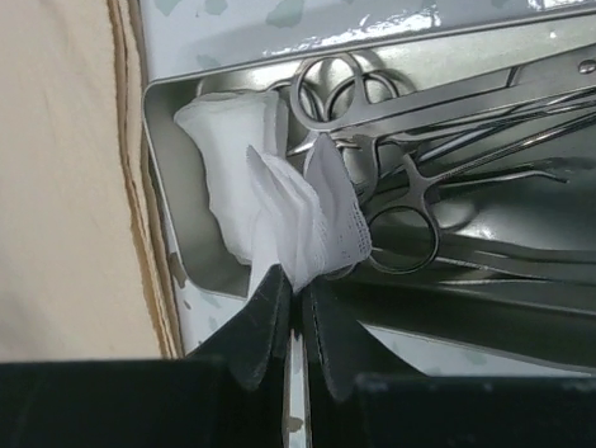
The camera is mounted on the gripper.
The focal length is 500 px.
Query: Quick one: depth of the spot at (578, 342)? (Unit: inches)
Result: 5.5 in
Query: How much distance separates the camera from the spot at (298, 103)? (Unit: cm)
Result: 16.9 cm
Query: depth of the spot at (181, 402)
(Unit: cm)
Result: 3.3 cm
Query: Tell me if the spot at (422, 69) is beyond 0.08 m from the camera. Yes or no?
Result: Yes
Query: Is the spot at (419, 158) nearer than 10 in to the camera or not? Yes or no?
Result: Yes
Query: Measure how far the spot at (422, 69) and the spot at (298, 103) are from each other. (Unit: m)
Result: 0.043 m
